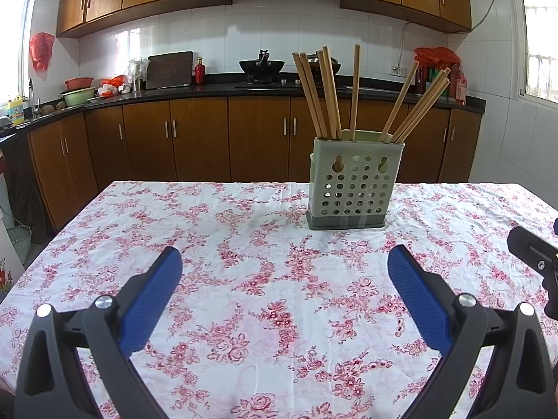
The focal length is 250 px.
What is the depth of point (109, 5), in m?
1.225
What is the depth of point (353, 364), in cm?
17.7
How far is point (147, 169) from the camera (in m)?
1.578
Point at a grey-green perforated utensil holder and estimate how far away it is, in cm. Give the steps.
Position in the image: (351, 196)
Opposite edges: (352, 228), (359, 130)
Span in pixels = sqrt((359 - 352)**2 + (228 - 130)**2) = 98 px
True span ~ 15.6 cm
Distance from the camera = focal length * true span / span in pixels = 250 * 15.6 / 98 = 39.8 cm
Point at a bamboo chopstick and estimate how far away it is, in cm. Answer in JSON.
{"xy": [304, 83], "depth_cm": 27.0}
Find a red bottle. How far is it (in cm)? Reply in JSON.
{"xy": [200, 70], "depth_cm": 179.8}
